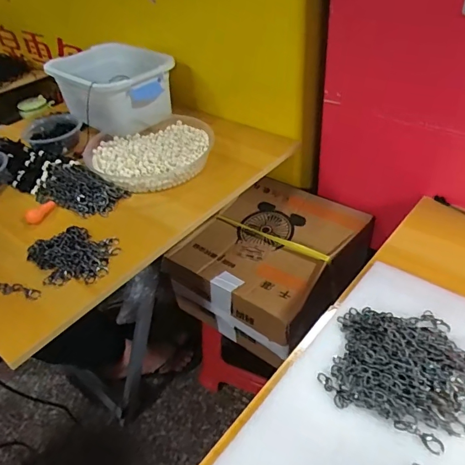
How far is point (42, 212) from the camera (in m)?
0.708
